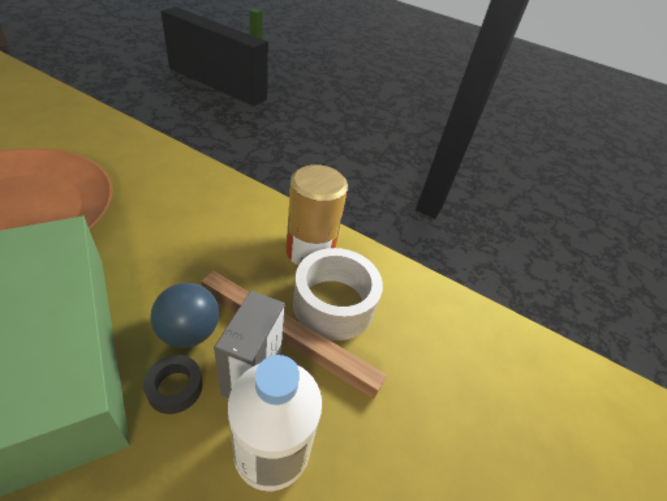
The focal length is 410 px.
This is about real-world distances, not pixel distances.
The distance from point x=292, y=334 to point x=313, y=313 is 3.1 centimeters.
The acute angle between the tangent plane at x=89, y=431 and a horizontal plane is 90 deg.
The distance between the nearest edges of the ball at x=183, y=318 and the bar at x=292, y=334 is 1.8 centimeters.
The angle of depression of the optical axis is 45 deg.
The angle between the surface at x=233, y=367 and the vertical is 0 deg.
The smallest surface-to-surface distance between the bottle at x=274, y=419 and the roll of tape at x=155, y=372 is 5.2 centimeters.
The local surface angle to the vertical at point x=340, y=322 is 1 deg.
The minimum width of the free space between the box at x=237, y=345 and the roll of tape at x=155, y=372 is 1.9 centimeters.
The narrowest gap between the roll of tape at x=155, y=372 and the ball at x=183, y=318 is 0.7 centimeters.
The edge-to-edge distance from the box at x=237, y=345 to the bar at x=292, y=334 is 1.2 centimeters.
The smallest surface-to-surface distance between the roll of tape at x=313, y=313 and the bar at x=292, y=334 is 0.9 centimeters.
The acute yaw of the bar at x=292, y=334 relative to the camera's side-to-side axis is 31 deg.
